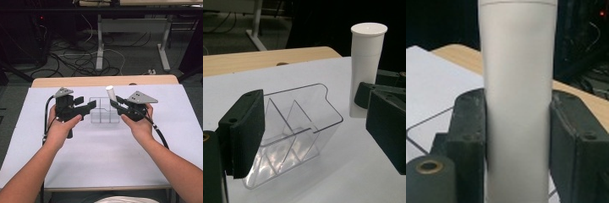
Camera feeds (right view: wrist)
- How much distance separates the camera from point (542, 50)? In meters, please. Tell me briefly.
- Around 0.080 meters.
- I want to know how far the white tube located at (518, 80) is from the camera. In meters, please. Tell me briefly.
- Around 0.080 meters.
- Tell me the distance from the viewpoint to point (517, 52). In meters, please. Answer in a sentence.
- It's about 0.078 meters away.
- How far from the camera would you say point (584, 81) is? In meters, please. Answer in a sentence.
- It's roughly 1.849 meters from the lens.
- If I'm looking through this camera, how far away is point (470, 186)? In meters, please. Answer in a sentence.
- It's 0.071 meters away.
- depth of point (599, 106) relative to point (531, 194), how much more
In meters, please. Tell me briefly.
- by 0.364 meters
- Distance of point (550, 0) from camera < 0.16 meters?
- yes
